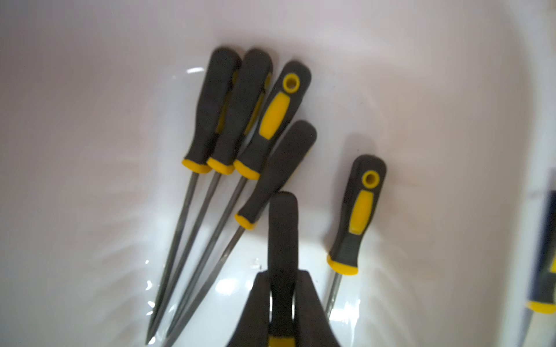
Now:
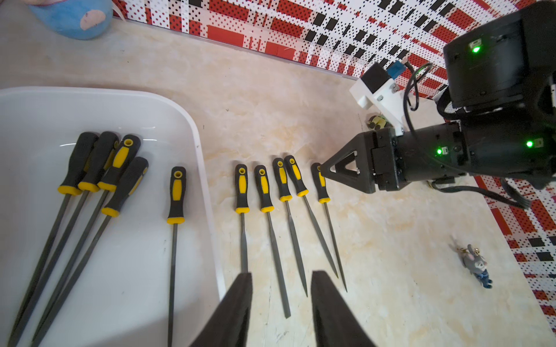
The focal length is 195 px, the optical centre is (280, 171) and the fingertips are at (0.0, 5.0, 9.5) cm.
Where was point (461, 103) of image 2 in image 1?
out of view
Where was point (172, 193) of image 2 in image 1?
[350, 217]
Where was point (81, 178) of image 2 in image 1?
[211, 147]
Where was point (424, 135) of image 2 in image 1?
out of view
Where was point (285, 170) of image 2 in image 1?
out of view
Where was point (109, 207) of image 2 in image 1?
[244, 215]
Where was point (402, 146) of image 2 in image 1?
out of view
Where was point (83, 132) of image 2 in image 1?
[217, 47]
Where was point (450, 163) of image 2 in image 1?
out of view
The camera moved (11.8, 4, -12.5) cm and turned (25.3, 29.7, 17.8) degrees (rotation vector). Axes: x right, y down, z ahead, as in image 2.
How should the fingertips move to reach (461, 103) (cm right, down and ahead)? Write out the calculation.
Match in image 1: out of view, so can't triangulate
Depth ≈ 18.1 cm
Right of the camera ≈ 16.8 cm
Down from the camera ≈ -5.9 cm
From the fingertips = (right, down, depth) - fingertips = (16.8, -5.9, 18.1) - (0.0, 5.0, 9.5) = (16.8, -10.9, 8.6) cm
Between the fingers? no
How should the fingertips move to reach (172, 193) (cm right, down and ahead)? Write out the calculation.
Match in image 1: (350, 217)
Lens distortion: small
With the camera's turn undone = (350, 217) rotated by (-25.3, -29.7, -17.8) degrees = (276, 306)
Parallax in y = 306 - 193 = 113 px
Pixels from centre = 306 - 171 = 135 px
Depth = (focal length · move down - pixels from centre · move ahead) / parallax = (195 · 4 - 135 · (-12.5)) / 113 = (780 - (-1687.5)) / 113 = 2467.5 / 113 = 21.8 cm
Right of the camera ≈ -12.0 cm
Down from the camera ≈ 2.3 cm
From the fingertips = (right, down, depth) - fingertips = (-12.0, 2.3, 21.8) - (0.0, 5.0, 9.5) = (-12.0, -2.7, 12.3) cm
Between the fingers? no
